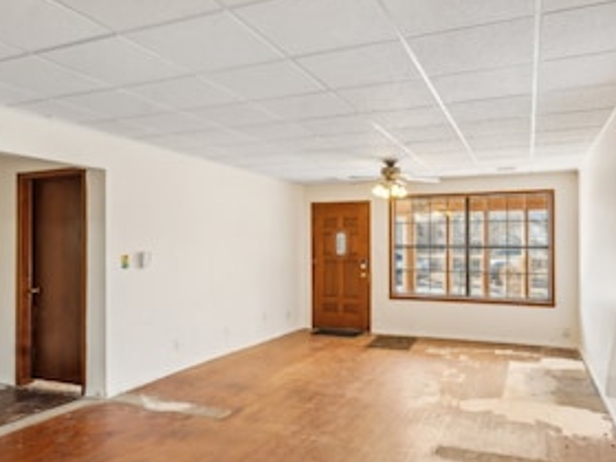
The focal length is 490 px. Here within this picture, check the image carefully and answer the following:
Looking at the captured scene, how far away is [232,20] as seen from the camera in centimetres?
236

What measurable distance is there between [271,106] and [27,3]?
5.97ft

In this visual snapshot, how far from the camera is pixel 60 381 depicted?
4.95 m

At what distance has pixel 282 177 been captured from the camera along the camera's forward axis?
756 centimetres

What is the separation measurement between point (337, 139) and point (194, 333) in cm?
287

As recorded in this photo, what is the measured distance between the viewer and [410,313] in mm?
7581

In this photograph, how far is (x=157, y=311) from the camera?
17.3 feet

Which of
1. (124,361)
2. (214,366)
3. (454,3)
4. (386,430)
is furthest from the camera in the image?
(214,366)

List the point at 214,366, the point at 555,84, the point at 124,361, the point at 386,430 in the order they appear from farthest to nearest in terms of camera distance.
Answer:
the point at 214,366, the point at 124,361, the point at 386,430, the point at 555,84

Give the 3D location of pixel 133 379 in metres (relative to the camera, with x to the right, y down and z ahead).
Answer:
(-1.74, 1.50, 4.89)

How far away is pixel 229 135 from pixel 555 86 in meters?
2.79

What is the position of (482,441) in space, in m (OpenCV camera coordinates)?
(1.31, 1.56, 3.53)

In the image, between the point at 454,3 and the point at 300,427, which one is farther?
the point at 300,427

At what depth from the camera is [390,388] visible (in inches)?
192

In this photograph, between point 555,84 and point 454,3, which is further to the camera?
point 555,84

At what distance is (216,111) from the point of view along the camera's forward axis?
3.87m

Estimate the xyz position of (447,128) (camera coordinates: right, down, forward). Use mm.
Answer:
(1252, -892, 4346)

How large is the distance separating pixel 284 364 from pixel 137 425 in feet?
7.45

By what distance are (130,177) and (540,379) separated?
476 cm

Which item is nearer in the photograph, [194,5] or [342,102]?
[194,5]

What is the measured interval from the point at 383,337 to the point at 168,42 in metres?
5.80

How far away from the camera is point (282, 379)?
5.24 meters

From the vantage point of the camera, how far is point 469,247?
7379 millimetres
